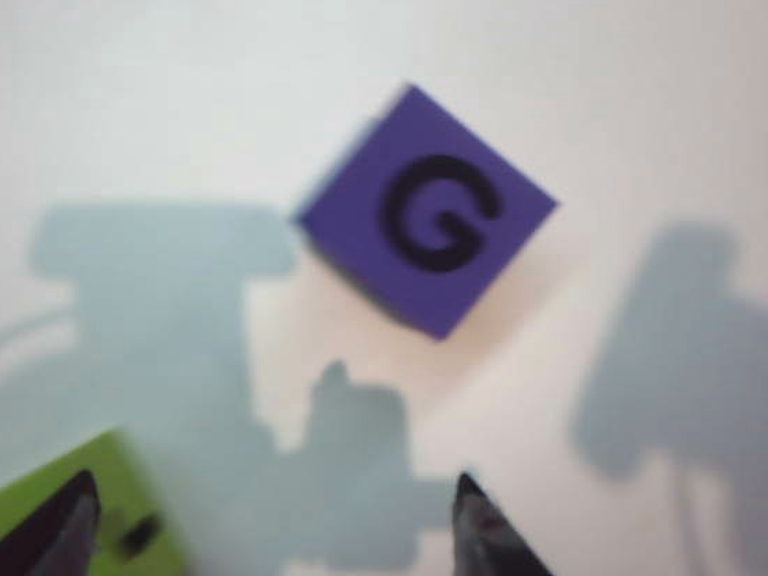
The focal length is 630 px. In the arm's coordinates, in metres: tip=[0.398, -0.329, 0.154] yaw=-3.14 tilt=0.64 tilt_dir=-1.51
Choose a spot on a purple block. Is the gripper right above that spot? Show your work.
Purple block: pixel (427, 214)
Going straight down, the gripper lands at: (319, 407)
Error right in the image ≈ 0.028 m
Error up in the image ≈ 0.053 m
Image right, in the arm's axes = (cos(yaw), sin(yaw)) = (cos(-3.14), sin(-3.14)) = (-1.000, -0.002)
Image up, in the arm's axes = (-sin(yaw), cos(yaw)) = (0.002, -1.000)
Move = error right * image right + error up * image up = 0.028 * (-1.000, -0.002) + 0.053 * (0.002, -1.000) = (-0.028, -0.053) m
New position = tip + move = (0.398, -0.329) + (-0.028, -0.053) = (0.370, -0.382) m
Distance to move = sqrt((-0.028)^2 + (-0.053)^2) = 0.060 m
Lined up (within 0.02 m)? 0.060 >= 0.02, so no
